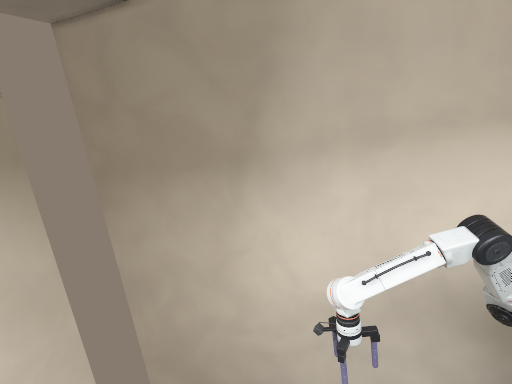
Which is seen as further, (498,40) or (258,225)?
(258,225)

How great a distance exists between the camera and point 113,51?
154.0cm

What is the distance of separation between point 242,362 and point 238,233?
0.788 m

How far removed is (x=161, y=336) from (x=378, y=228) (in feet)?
4.678

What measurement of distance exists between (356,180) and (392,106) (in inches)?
12.57

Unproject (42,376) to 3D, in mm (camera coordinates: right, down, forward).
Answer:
(-899, 777, 1386)

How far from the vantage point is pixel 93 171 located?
5.833 ft

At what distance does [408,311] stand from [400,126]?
0.822 m

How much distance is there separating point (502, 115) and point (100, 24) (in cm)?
170.5

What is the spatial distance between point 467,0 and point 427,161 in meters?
0.552

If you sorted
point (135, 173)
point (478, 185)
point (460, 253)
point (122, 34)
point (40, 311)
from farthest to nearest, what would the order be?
1. point (135, 173)
2. point (122, 34)
3. point (40, 311)
4. point (478, 185)
5. point (460, 253)

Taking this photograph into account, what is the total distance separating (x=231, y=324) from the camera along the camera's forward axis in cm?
179.4

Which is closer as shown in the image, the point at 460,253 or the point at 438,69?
the point at 460,253

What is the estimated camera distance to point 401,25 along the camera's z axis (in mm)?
1175

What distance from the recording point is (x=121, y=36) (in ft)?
4.943

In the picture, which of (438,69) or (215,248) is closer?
(438,69)

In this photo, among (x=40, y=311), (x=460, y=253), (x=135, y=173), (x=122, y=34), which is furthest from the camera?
(x=135, y=173)

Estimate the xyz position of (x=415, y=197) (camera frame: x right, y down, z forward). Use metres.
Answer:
(0.643, 0.022, 1.326)

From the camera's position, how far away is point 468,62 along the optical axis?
45.17 inches

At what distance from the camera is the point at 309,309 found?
162.1 cm

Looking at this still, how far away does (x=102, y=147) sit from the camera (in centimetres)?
171.5

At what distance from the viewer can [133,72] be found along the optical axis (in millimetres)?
1540

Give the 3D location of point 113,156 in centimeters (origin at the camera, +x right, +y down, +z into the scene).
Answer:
(-74.1, -18.4, 171.0)
